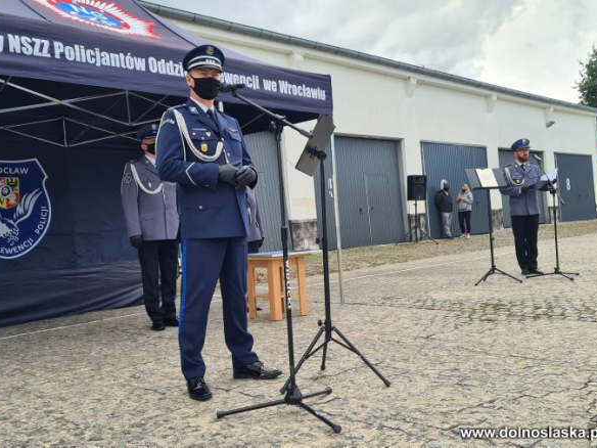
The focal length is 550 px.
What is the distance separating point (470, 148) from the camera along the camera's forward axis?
22.0 meters

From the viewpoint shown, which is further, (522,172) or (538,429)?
(522,172)

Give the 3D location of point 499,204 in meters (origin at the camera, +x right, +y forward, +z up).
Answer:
(8.32, 23.00, 0.83)

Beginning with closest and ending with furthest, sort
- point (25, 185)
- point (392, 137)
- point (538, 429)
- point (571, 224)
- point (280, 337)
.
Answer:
point (538, 429) < point (280, 337) < point (25, 185) < point (392, 137) < point (571, 224)

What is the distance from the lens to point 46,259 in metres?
6.63

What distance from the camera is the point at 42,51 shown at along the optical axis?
158 inches

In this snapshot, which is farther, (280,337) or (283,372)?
(280,337)

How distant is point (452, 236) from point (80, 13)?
17.0 m

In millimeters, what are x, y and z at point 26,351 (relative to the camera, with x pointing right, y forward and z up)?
(-2429, 4886, -1134)

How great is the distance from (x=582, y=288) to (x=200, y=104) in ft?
17.0

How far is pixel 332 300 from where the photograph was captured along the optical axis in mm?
6929

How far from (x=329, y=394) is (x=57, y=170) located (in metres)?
5.15

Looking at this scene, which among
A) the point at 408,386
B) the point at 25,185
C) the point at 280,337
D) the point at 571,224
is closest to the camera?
the point at 408,386

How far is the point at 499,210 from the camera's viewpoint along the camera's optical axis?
75.5 feet

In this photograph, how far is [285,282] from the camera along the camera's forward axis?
10.9ft

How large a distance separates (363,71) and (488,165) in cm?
801

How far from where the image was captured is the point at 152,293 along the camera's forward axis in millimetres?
5658

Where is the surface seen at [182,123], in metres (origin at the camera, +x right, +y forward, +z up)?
(-0.70, 3.33, 0.61)

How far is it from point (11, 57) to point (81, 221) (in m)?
3.42

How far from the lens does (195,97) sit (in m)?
3.46

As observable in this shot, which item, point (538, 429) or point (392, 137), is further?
point (392, 137)

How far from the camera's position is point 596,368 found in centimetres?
331

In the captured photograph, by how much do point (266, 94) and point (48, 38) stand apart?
212 cm
